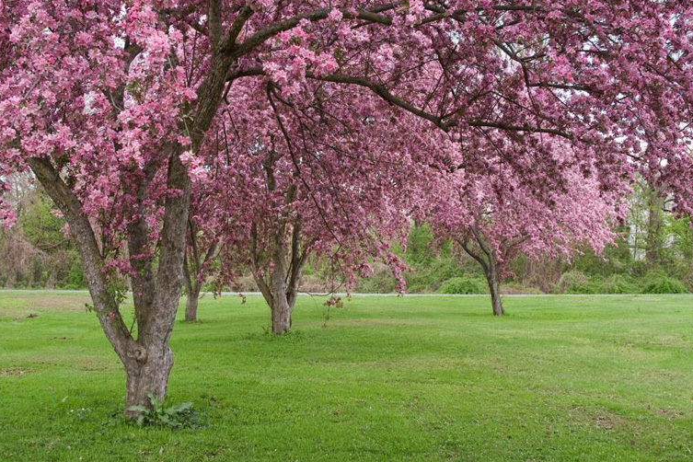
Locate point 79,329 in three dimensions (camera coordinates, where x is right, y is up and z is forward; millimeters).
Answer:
(-8125, -2984, 18785)

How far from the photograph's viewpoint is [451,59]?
23.2 feet

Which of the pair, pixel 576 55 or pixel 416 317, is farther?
pixel 416 317

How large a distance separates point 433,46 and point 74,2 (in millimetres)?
3841

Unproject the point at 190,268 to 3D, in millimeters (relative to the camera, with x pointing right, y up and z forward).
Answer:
(-5587, -1331, 22034)

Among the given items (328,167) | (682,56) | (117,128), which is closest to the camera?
(682,56)

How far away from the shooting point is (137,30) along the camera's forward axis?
5198mm

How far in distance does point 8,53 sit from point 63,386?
18.8 feet

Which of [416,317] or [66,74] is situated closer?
[66,74]

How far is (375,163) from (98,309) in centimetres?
501

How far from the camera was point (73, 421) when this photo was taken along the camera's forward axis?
7903 millimetres

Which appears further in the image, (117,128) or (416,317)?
(416,317)

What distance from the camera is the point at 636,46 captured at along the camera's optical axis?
510cm

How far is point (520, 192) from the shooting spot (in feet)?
38.1

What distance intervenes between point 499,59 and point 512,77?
1.07 ft

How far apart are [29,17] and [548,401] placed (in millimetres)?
8360

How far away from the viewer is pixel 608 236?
22.1 metres

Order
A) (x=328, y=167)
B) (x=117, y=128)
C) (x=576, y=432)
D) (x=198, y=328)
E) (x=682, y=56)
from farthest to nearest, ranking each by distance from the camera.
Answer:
(x=198, y=328)
(x=328, y=167)
(x=576, y=432)
(x=117, y=128)
(x=682, y=56)

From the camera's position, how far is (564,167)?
296 inches

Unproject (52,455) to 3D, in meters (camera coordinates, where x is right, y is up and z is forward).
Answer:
(-3.18, -2.43, 6.68)

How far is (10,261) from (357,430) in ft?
88.2

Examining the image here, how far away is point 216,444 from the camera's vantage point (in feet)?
23.2

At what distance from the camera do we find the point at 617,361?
1299 cm
